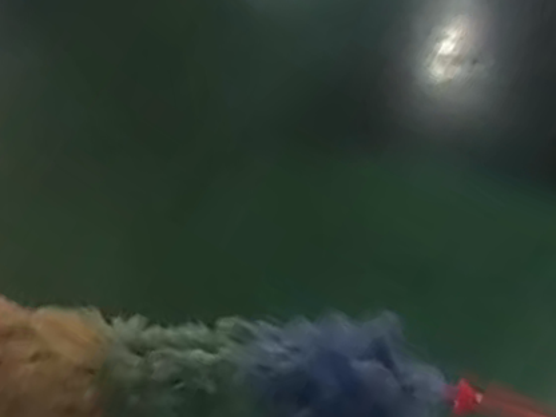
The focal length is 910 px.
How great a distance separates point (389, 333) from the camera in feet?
2.086

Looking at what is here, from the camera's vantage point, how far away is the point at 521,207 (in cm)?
206.0

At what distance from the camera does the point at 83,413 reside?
0.575m

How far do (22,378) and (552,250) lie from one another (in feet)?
5.367

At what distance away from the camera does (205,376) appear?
0.586 metres

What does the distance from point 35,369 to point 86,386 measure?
33 mm

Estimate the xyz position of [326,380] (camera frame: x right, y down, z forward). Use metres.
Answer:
(0.032, 0.113, 0.593)

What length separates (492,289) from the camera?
7.570 ft

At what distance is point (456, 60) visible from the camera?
236.5 centimetres

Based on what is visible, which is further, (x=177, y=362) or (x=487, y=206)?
(x=487, y=206)

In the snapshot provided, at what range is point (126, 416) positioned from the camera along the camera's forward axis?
581mm

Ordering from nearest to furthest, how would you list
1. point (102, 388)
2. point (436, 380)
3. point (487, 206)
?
point (102, 388) < point (436, 380) < point (487, 206)

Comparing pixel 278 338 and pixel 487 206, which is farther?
pixel 487 206

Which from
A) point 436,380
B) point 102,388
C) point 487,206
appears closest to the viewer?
point 102,388

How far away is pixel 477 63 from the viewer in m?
2.316

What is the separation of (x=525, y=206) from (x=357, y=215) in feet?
1.501

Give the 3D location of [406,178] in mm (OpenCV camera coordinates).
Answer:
(313, -73, 2194)

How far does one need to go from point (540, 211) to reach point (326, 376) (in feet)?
5.074

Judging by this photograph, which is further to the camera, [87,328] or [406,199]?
[406,199]

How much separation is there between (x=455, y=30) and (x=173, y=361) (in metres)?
1.958

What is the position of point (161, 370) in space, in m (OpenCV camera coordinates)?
(-0.075, 0.104, 0.580)

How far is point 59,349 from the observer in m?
0.589

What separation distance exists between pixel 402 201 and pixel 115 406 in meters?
1.730
